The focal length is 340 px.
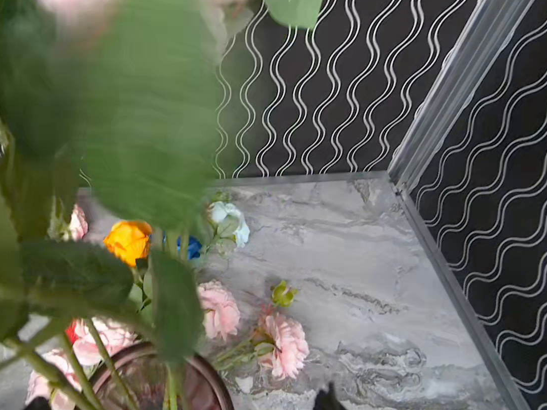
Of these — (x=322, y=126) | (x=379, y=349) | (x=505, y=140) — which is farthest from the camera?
(x=322, y=126)

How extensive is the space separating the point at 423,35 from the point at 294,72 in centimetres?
17.1

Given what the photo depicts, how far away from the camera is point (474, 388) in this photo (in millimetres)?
460

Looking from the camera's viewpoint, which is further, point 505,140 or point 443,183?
point 443,183

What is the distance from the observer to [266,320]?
41.1cm

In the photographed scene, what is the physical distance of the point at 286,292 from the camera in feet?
1.466

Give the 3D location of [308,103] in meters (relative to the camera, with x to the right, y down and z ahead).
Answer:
(0.046, -0.149, 0.571)

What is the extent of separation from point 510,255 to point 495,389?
15.9 cm

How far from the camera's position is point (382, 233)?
1.934 feet

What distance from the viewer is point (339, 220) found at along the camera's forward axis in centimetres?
59.3

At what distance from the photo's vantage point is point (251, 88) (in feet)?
1.732

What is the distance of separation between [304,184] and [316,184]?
20 millimetres

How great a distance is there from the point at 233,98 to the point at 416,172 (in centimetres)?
36.1

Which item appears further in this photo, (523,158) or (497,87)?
(497,87)

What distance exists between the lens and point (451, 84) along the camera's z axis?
58.3 centimetres

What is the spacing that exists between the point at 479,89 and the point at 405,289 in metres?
0.283

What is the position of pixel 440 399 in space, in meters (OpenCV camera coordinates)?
(0.183, 0.211, 0.443)

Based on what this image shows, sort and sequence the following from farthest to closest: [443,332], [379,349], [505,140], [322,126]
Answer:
[322,126]
[505,140]
[443,332]
[379,349]

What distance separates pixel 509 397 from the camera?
0.463m

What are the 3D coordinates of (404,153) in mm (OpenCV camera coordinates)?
(216, -82, 682)

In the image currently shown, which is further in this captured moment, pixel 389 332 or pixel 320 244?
pixel 320 244

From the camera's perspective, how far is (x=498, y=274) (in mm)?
547

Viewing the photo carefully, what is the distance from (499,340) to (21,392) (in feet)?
2.061
